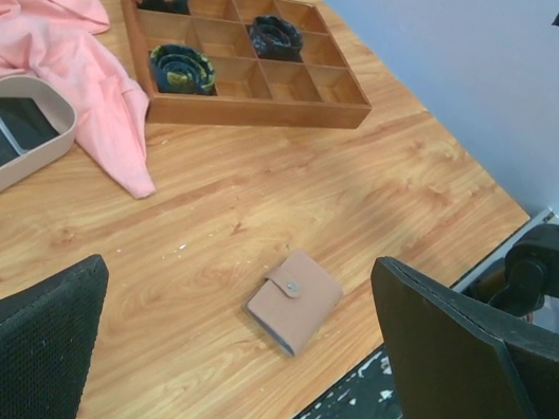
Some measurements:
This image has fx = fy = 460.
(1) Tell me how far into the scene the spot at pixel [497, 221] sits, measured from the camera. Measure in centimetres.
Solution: The z-distance from the camera to the spot at pixel [497, 221] is 77.2 centimetres.
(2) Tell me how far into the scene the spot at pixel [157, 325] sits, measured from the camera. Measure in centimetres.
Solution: The z-distance from the camera to the spot at pixel [157, 325] is 44.8 centimetres.
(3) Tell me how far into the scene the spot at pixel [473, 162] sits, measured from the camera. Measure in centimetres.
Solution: The z-distance from the camera to the spot at pixel [473, 162] is 84.2 centimetres.
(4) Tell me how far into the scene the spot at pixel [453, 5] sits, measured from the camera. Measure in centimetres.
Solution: The z-distance from the camera to the spot at pixel [453, 5] is 83.4 centimetres.
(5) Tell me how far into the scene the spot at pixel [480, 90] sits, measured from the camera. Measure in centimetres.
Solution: The z-distance from the camera to the spot at pixel [480, 90] is 85.7 centimetres.
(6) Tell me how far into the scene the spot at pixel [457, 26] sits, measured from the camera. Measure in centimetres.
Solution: The z-distance from the camera to the spot at pixel [457, 26] is 84.3 centimetres.
